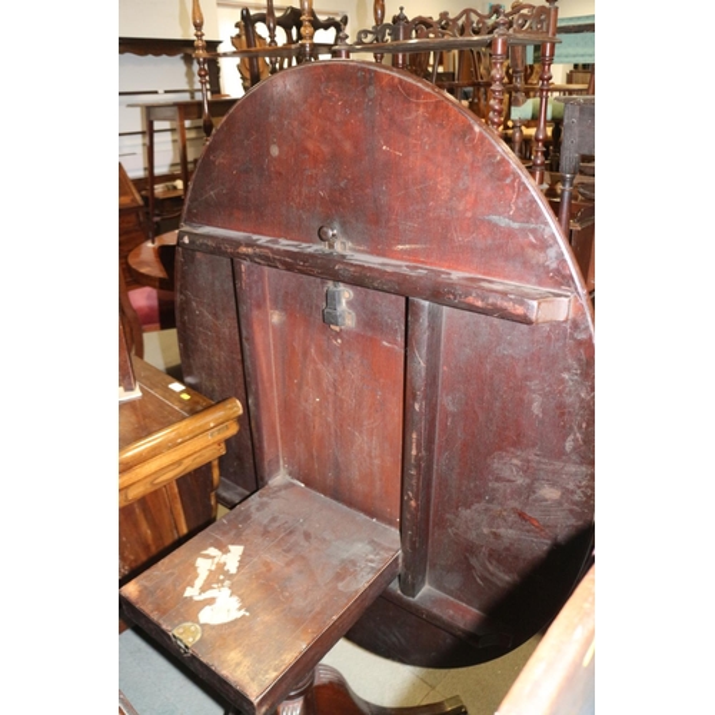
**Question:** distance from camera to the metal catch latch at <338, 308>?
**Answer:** Approx. 193 centimeters.

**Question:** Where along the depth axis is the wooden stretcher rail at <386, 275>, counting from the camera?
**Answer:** Approx. 175 centimeters.

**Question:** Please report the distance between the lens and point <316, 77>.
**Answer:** Approx. 177 centimeters.

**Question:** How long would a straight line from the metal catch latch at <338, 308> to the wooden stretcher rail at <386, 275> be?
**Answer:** Approx. 21 centimeters.

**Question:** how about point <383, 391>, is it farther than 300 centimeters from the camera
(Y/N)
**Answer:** N.

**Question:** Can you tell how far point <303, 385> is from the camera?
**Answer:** Approx. 213 centimeters.

